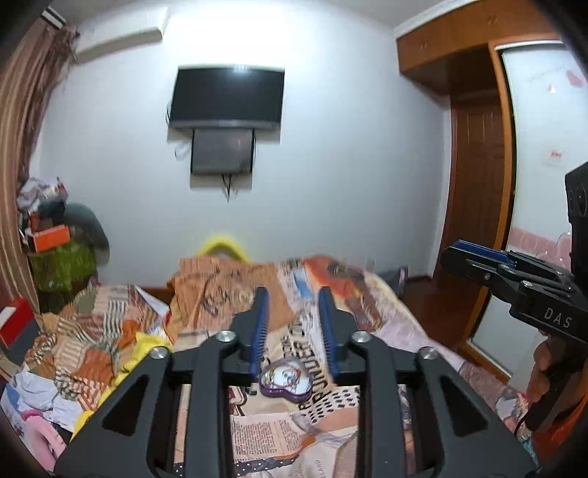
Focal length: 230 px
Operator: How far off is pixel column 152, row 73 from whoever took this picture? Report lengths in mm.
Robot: 1028 millimeters
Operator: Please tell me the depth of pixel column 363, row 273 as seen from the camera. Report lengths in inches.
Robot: 35.6 inches
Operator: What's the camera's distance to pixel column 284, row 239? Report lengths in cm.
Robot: 163.1 centimeters
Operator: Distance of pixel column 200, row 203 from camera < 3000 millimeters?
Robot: yep
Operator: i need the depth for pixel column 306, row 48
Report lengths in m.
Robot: 1.264 meters
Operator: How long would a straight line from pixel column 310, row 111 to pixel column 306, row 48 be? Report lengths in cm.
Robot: 56.2 centimeters
